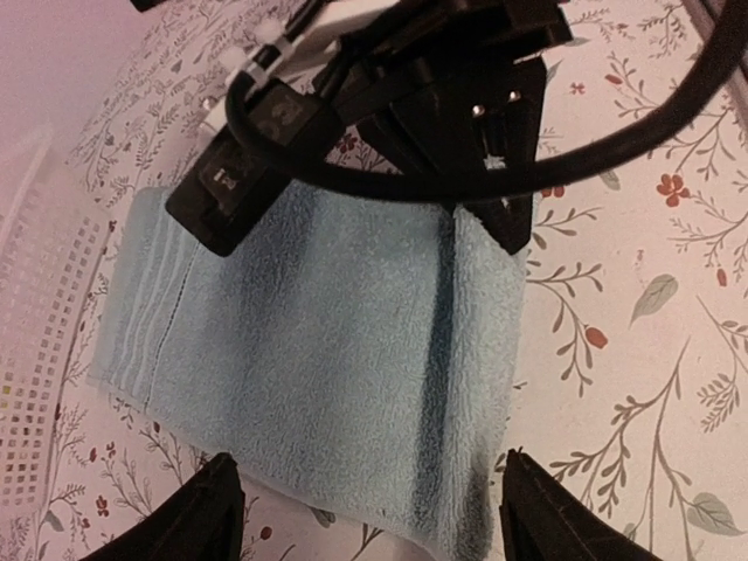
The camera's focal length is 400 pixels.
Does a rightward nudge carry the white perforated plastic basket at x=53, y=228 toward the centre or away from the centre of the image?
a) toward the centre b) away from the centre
a
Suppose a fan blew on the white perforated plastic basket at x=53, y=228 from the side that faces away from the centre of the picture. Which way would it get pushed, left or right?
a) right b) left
a
